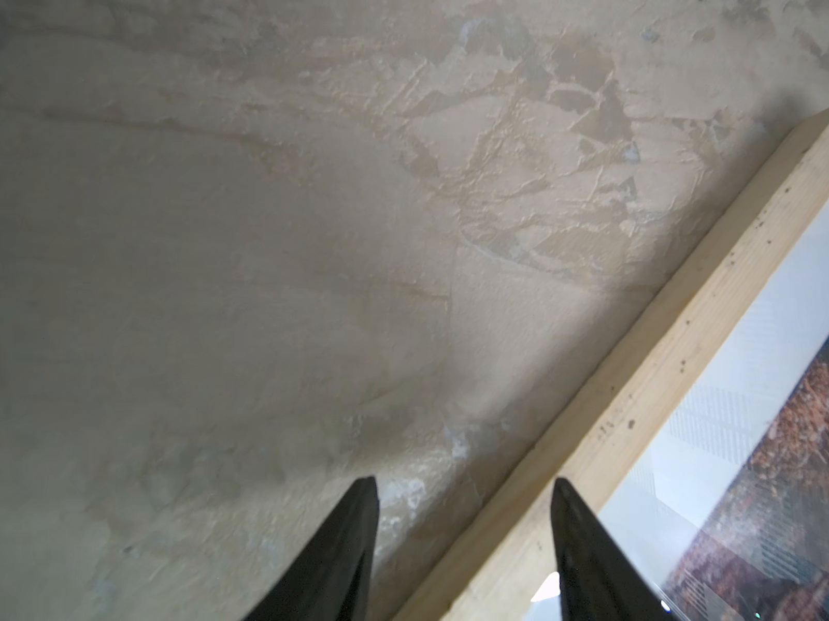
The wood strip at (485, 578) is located 3.3 cm from the end effector's fingertips.
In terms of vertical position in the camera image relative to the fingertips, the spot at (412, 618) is further down.
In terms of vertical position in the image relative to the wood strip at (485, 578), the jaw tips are further up.
